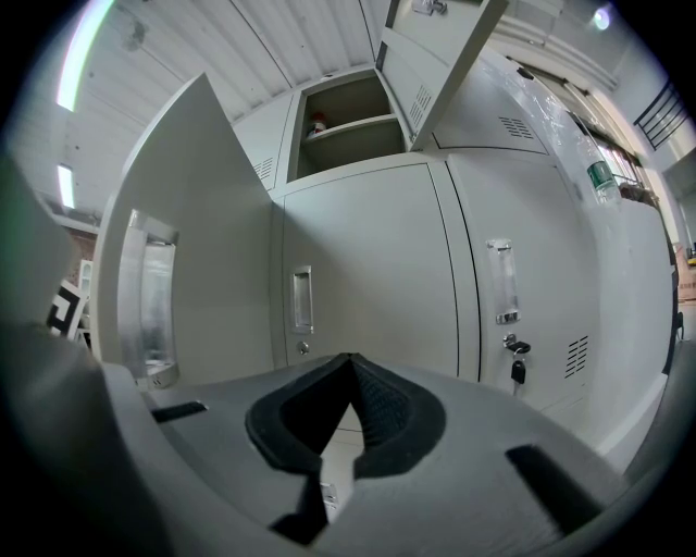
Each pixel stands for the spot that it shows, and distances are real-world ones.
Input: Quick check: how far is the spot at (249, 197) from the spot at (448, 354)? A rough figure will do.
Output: 35 cm
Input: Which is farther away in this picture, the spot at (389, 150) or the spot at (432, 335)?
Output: The spot at (389, 150)
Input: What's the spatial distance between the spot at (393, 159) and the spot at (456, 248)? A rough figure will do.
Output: 18 cm
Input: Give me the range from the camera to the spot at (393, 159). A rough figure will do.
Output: 24 cm
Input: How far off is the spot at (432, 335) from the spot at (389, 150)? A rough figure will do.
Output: 49 cm
